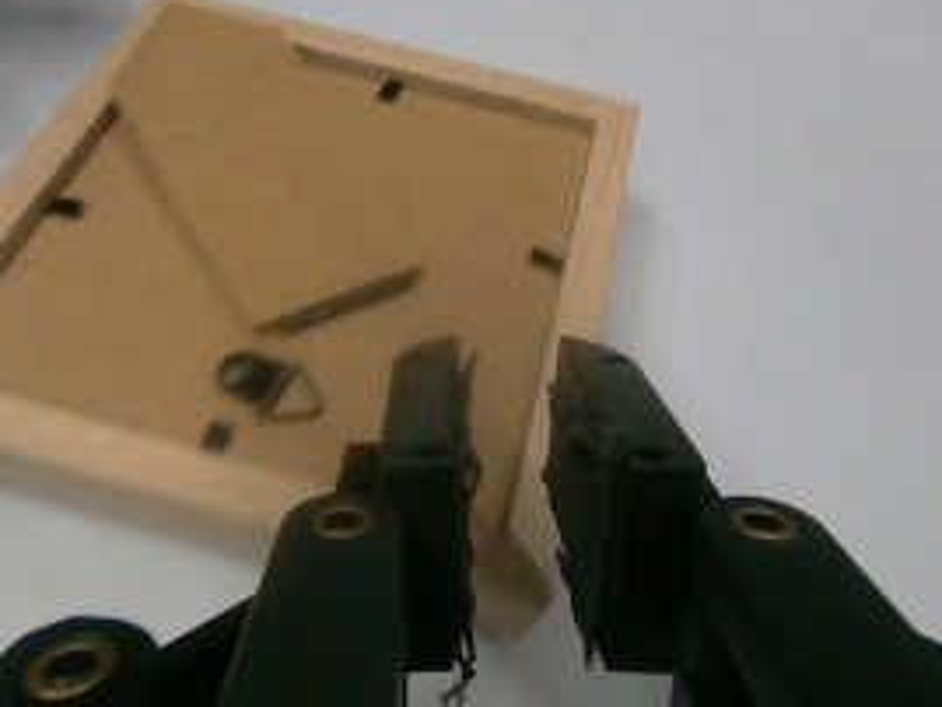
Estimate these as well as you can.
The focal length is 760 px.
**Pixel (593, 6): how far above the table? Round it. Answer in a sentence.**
Relative to the table, the height of pixel (593, 6) is 0 cm.

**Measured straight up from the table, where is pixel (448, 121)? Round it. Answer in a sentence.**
Relative to the table, the height of pixel (448, 121) is 3 cm.

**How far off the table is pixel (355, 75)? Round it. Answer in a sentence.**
Pixel (355, 75) is 3 cm above the table.

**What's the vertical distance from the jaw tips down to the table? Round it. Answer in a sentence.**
The tool tip's height over the table is 5 cm.

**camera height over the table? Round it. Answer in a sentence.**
The lens's height over the table is 14 cm.

